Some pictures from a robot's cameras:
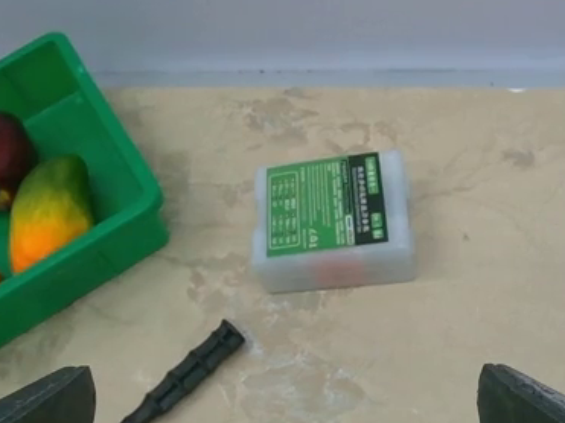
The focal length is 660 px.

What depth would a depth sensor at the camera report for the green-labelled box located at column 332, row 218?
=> about 44.0 cm
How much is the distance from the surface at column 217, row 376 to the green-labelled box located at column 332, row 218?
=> about 13.2 cm
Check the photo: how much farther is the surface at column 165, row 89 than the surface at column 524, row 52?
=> about 8.7 cm
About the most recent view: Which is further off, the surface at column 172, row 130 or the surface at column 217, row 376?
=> the surface at column 172, row 130
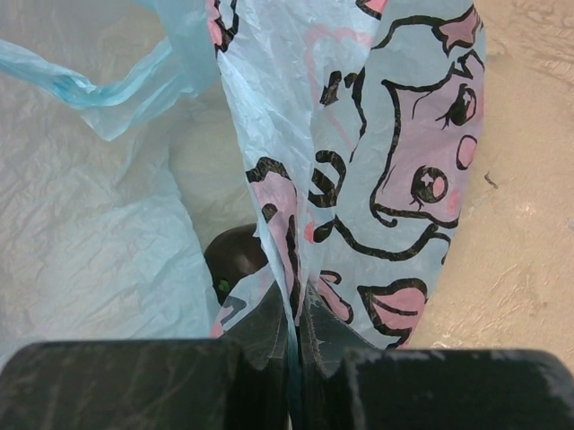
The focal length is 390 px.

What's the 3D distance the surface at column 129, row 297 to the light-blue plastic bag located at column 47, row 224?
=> about 8.6 cm
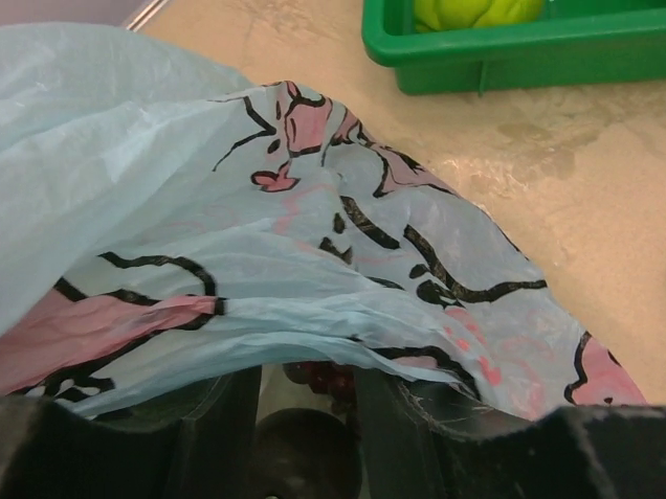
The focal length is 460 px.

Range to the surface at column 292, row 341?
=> about 11.0 cm
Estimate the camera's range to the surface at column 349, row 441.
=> about 21.6 cm
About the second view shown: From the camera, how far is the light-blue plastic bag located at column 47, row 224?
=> about 29.4 cm
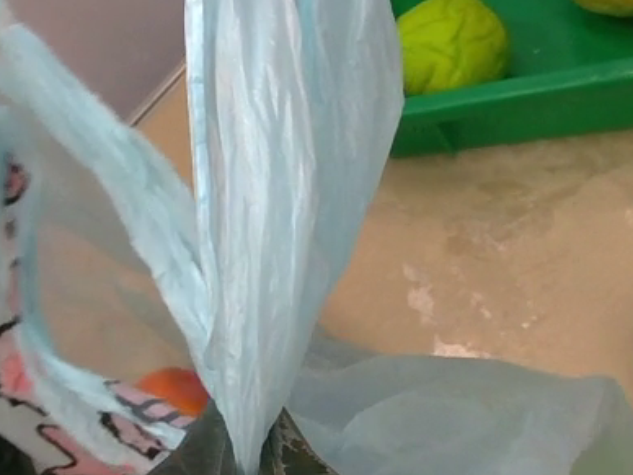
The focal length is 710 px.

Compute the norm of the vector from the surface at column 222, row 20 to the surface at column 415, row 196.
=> about 31.2 cm
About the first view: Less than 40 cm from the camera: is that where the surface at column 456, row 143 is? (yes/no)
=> no
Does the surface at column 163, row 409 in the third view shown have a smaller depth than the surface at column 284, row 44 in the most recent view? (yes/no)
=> yes
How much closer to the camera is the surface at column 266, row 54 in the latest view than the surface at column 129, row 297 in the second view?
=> 16.1 cm
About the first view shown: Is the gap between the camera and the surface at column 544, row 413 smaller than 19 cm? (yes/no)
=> yes
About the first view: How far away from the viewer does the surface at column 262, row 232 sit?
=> about 44.7 cm
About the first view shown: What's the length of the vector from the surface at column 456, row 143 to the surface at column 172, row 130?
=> about 24.2 cm
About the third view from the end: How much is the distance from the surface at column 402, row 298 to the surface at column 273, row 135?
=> about 19.1 cm
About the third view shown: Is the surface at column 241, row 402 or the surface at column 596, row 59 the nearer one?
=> the surface at column 241, row 402
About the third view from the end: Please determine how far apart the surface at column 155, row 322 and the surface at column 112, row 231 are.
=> about 7.4 cm
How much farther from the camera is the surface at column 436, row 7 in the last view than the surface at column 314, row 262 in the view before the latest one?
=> 26.5 cm
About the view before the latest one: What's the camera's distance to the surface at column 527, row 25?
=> about 22.0 cm
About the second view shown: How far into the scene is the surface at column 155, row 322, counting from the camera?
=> about 27.4 cm
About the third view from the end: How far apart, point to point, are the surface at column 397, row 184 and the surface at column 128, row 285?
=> about 20.3 cm
